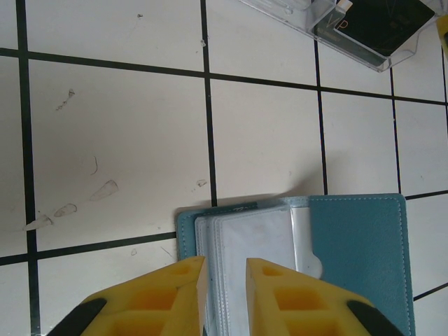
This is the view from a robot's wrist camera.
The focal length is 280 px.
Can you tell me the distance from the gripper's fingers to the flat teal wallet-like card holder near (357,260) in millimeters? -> 126
